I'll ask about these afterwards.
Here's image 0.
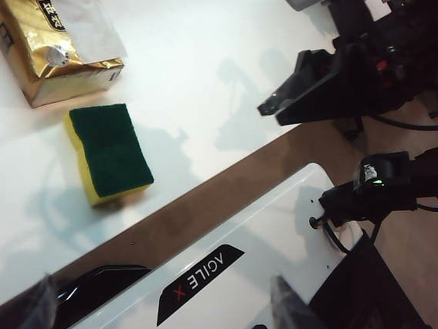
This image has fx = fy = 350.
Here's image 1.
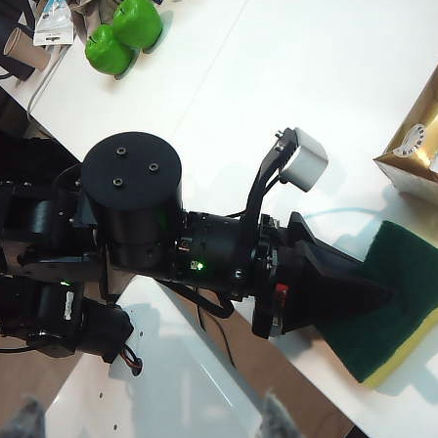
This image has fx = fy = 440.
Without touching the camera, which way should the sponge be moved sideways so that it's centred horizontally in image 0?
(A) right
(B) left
A
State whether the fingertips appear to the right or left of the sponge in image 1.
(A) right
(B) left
B
